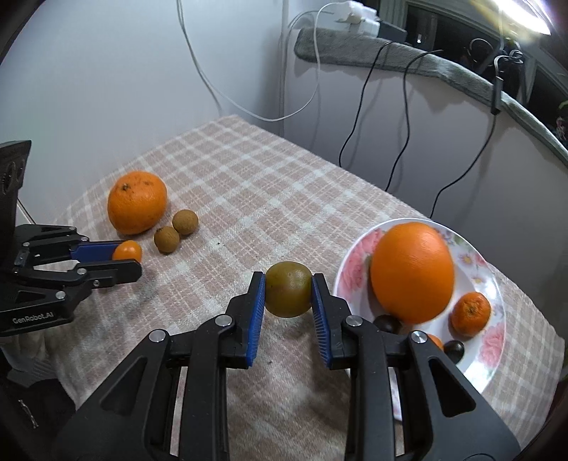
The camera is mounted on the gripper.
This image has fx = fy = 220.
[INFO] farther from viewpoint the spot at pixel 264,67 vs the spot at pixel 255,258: The spot at pixel 264,67.
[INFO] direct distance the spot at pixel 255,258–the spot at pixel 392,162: 36.4 cm.
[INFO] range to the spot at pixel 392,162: 40.4 cm.
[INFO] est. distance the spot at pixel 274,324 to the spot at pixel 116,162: 36.2 cm.
